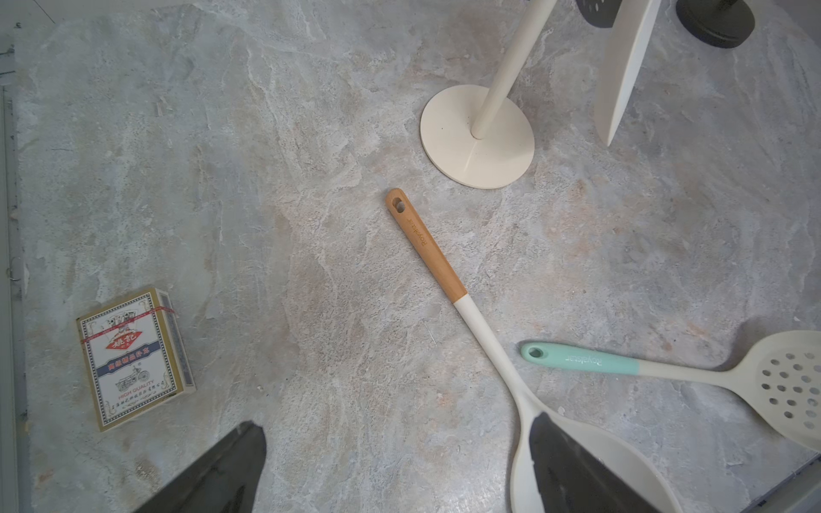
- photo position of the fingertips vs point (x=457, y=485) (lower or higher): higher
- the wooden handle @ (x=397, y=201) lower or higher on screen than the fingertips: higher
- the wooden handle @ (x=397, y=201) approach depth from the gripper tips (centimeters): 23
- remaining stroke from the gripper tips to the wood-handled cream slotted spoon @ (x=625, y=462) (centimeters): 9
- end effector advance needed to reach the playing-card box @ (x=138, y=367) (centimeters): 10
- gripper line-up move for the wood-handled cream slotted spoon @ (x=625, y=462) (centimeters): 20 to the right and 17 down
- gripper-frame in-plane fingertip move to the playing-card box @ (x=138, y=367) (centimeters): 20 to the left and 8 down
